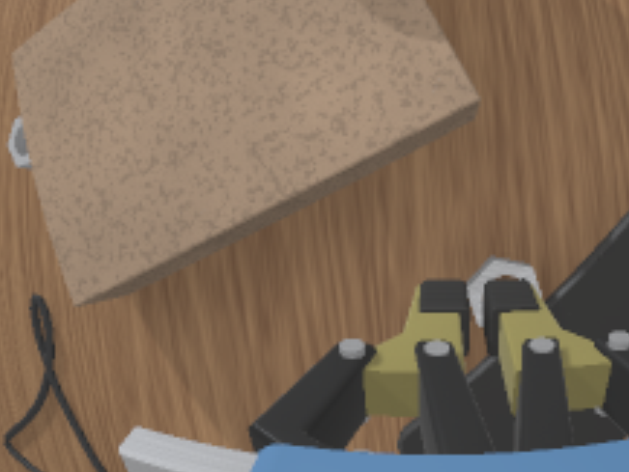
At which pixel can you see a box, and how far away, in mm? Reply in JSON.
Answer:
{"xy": [230, 82], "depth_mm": 163}

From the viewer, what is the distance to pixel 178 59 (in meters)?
0.169

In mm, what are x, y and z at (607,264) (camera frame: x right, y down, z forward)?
(108, 16, 161)

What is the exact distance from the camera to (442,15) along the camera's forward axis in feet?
0.586

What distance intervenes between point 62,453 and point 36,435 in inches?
0.87

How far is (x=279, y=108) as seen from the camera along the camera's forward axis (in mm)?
159

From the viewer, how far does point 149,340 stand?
0.740 feet

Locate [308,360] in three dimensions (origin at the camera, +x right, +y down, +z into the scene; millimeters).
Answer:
(-4, 53, 204)

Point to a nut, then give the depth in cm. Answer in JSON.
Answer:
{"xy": [491, 270], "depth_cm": 16.8}

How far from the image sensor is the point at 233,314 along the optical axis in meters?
0.212

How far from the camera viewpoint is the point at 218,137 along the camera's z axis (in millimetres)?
166

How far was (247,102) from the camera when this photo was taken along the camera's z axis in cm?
16.2

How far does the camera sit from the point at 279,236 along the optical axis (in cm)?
20.3
